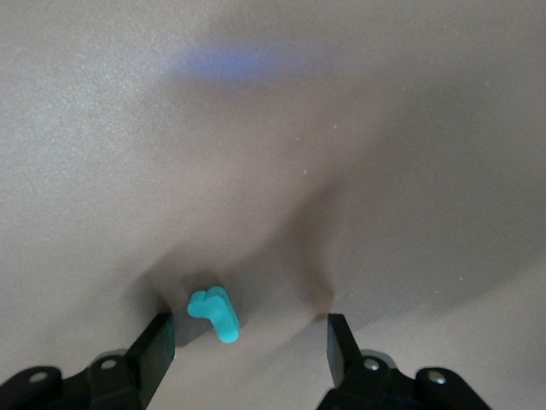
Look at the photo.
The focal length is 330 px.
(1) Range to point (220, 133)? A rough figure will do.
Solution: Close to 12 cm.
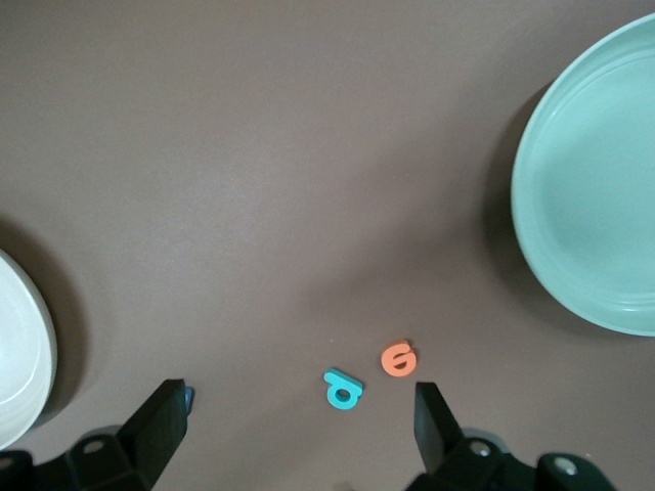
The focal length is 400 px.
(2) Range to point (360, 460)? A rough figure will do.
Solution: Close to 32 cm.
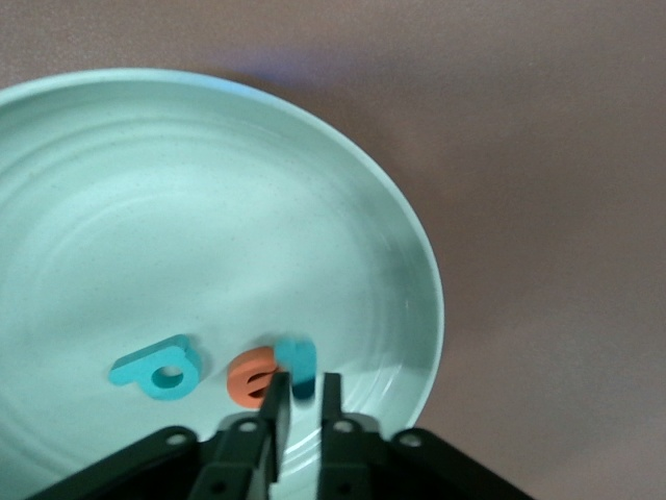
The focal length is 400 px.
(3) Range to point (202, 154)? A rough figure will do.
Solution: Close to 14 cm.
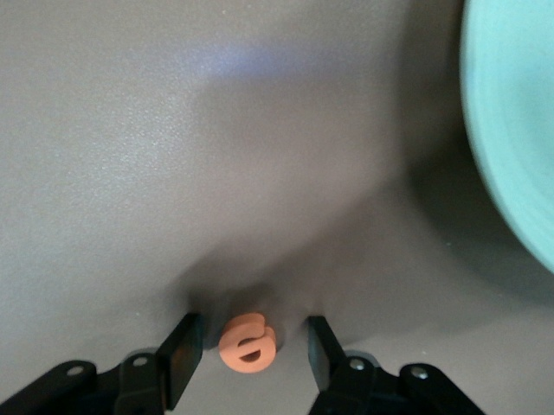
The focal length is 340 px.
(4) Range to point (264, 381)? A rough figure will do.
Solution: Close to 16 cm.
